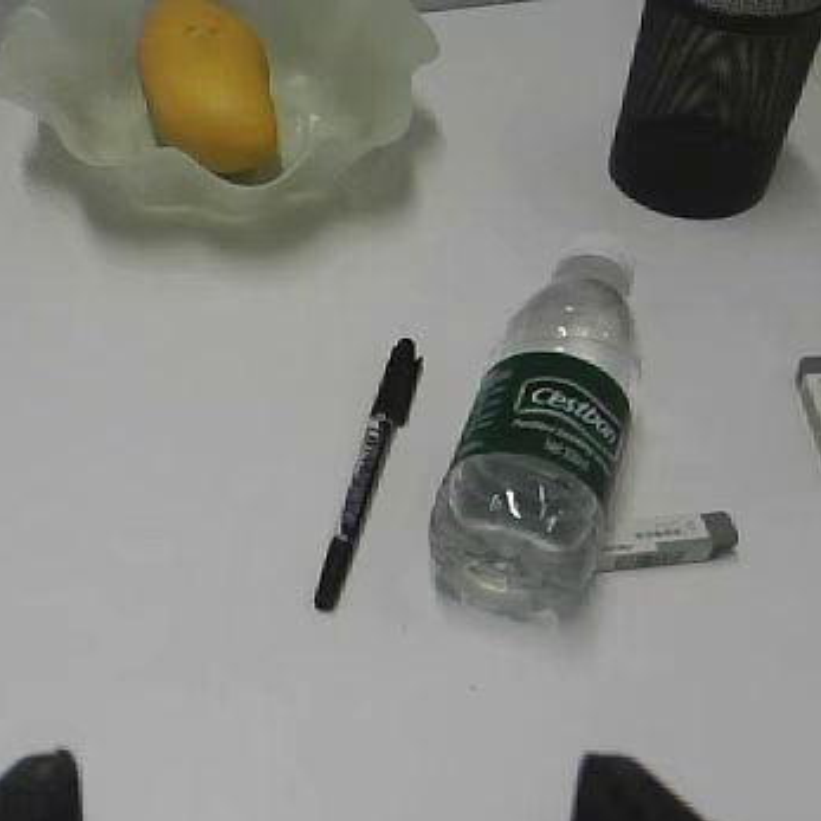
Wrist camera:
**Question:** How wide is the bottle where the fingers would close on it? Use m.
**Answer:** roughly 0.054 meters

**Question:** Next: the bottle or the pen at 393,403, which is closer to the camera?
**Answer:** the bottle

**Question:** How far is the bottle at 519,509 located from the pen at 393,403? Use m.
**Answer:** roughly 0.104 meters

